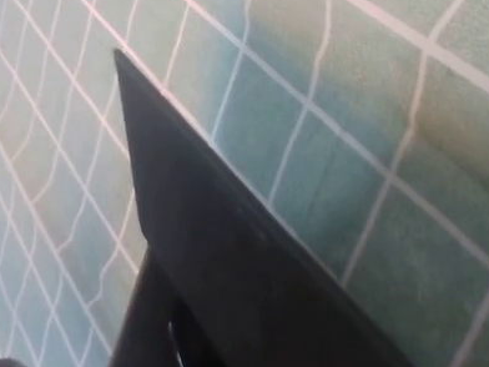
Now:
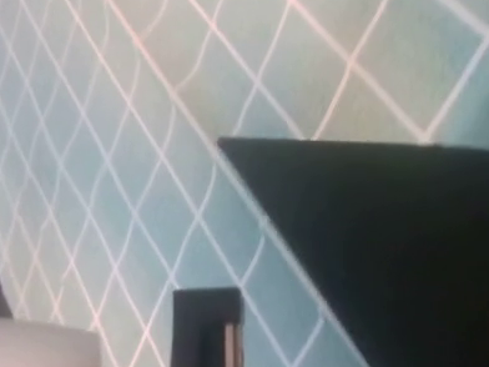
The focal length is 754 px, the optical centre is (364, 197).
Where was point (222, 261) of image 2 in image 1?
[67, 346]
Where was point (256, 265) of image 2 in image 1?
[89, 346]
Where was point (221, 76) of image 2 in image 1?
[65, 189]
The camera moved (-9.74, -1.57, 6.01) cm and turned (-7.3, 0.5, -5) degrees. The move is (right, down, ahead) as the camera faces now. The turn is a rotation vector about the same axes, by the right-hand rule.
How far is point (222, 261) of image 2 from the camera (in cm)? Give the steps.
Same point in image 1: (67, 346)
Lens distortion: small
Without the rotation = (67, 346) rotated by (7.3, -0.5, 5) degrees = (56, 222)
Shift in x = 56 - 222 = -166 px
Pixels from centre = 56 - 364 = -308 px
Depth = (focal length · move right - pixels from centre · move ahead) / shift = (754 · (-9.74) - (-308) · 6.01) / (-166) = (-7343.96 - (-1851.08)) / (-166) = -5492.88 / (-166) = 33.1 cm
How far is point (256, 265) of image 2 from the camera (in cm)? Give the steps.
Same point in image 1: (89, 346)
Lens distortion: small
Without the rotation = (89, 346) rotated by (7.3, -0.5, 5) degrees = (78, 224)
Shift in x = 78 - 256 = -178 px
Pixels from centre = 78 - 364 = -286 px
Depth = (focal length · move right - pixels from centre · move ahead) / shift = (754 · (-9.74) - (-286) · 6.01) / (-178) = (-7343.96 - (-1718.86)) / (-178) = -5625.1 / (-178) = 31.6 cm
